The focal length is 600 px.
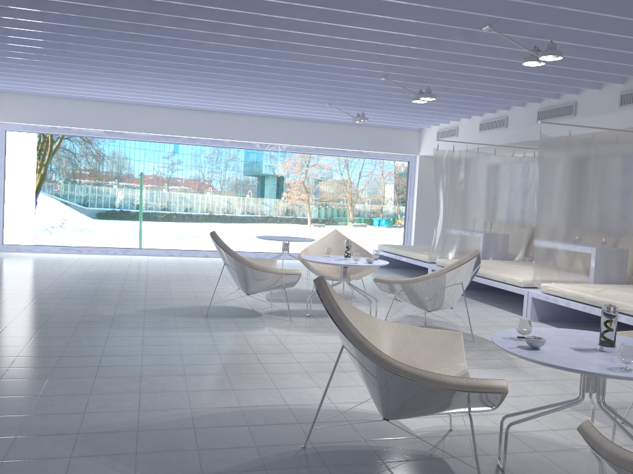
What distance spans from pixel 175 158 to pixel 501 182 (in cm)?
624

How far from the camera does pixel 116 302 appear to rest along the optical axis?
5.81 metres

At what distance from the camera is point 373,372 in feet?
7.53

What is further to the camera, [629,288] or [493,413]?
[629,288]

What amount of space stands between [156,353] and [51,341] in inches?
30.9

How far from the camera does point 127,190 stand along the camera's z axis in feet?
37.5

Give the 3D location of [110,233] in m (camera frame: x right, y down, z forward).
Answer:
(-3.89, -0.06, 11.40)

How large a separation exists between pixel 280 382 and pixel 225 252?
1913 millimetres

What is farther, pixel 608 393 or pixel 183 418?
pixel 608 393

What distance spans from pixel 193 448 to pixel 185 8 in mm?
3464

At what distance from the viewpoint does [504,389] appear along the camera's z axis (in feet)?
7.14

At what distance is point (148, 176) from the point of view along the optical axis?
11503mm

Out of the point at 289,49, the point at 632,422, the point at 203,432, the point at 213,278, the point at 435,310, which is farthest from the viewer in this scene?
the point at 213,278

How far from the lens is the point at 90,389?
3.25m

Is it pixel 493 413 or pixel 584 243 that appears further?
pixel 584 243

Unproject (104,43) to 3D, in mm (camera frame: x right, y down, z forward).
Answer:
(-2062, -1880, 5875)

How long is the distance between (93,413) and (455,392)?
176 cm

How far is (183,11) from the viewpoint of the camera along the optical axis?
4708 mm

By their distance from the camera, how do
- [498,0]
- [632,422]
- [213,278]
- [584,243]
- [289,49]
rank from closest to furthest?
[632,422]
[498,0]
[289,49]
[584,243]
[213,278]

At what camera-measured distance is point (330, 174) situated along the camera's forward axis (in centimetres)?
1244

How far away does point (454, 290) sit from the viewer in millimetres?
4994

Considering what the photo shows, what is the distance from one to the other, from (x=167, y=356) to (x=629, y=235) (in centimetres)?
492

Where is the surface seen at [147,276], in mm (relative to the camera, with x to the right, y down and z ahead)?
(-2144, 497, 7679)
